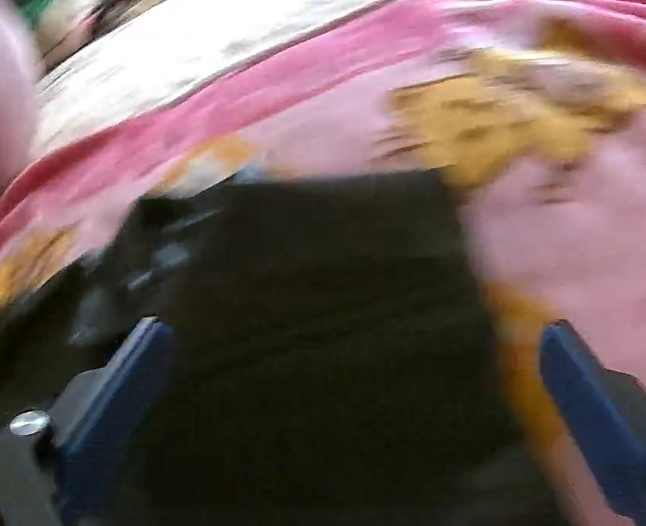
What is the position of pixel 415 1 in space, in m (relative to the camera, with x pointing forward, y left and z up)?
(0.501, -0.111, 0.317)

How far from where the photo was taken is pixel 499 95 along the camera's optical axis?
33.1 cm

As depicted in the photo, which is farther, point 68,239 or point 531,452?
point 68,239

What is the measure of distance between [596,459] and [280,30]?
722 millimetres

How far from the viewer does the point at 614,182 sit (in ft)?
0.770

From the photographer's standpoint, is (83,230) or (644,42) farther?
(83,230)

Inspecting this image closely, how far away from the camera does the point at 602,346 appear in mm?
189

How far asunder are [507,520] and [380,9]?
568 millimetres

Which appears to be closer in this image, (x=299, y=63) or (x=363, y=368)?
(x=363, y=368)

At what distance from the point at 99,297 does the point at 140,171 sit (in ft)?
0.743

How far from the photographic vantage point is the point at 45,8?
1.502 meters

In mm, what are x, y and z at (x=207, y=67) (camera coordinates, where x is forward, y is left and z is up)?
(693, 191, 308)

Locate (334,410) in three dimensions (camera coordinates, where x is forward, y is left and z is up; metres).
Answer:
(0.194, -0.004, -0.063)

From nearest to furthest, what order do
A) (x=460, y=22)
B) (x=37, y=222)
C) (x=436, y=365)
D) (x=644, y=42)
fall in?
1. (x=436, y=365)
2. (x=644, y=42)
3. (x=460, y=22)
4. (x=37, y=222)

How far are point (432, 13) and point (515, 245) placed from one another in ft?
1.148

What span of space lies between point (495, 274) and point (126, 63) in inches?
42.10

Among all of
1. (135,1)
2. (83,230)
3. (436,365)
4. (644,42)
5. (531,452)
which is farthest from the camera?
(135,1)

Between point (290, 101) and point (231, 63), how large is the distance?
22.9 cm

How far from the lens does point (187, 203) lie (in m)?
0.403

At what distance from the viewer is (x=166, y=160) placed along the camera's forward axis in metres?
0.512

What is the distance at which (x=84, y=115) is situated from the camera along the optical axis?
33.87 inches

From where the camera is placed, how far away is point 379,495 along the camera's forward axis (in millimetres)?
169

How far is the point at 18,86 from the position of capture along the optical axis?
69.4cm
